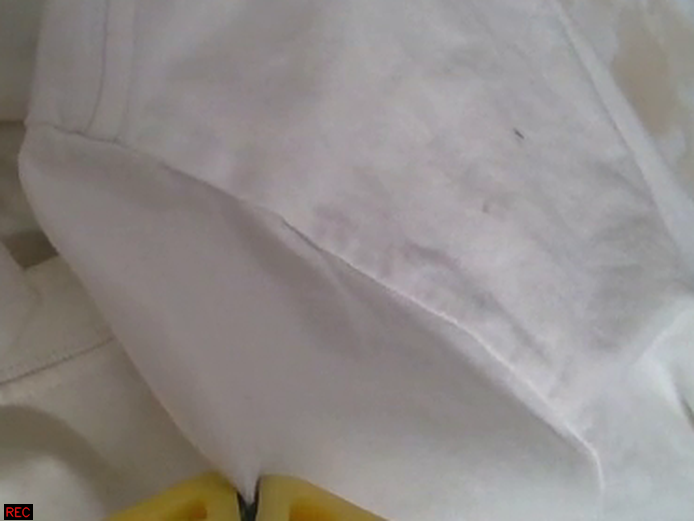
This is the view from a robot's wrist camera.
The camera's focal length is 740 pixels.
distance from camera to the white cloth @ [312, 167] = 17.9 centimeters
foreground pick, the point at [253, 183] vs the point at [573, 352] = the point at [253, 183]
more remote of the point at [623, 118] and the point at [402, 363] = the point at [623, 118]
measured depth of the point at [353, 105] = 18.8 centimeters
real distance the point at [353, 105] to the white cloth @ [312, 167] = 2.1 centimeters
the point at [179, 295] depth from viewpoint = 14.1 centimeters
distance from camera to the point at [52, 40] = 14.3 centimeters
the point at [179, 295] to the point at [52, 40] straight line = 5.9 centimeters
